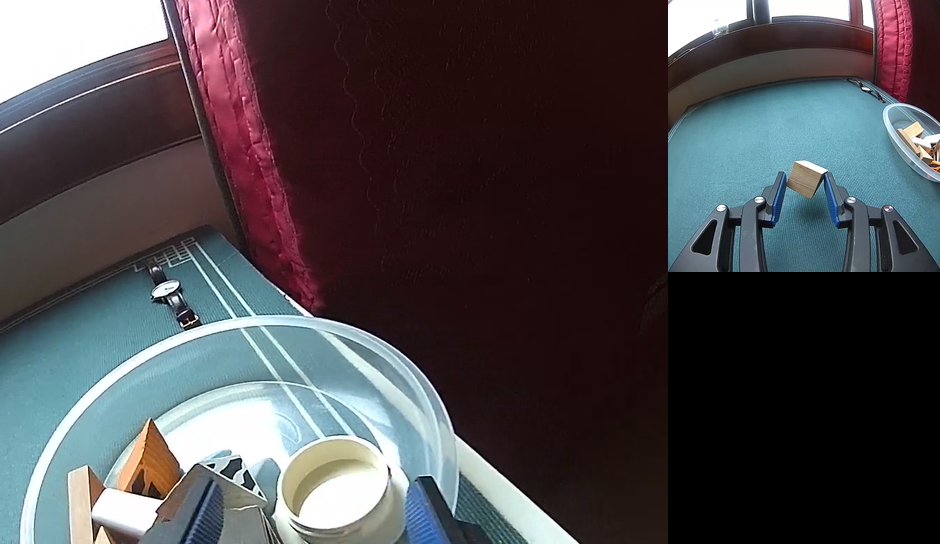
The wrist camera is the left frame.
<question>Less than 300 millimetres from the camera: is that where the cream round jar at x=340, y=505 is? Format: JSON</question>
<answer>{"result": true}</answer>
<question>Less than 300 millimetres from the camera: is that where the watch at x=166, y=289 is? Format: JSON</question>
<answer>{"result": false}</answer>
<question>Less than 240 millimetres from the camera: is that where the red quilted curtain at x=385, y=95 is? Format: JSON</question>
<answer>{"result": false}</answer>
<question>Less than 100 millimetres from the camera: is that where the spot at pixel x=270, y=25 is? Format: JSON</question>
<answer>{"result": false}</answer>
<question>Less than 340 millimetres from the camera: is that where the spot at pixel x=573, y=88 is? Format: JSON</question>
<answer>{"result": false}</answer>
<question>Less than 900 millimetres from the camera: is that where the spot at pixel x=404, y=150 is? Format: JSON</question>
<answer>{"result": true}</answer>
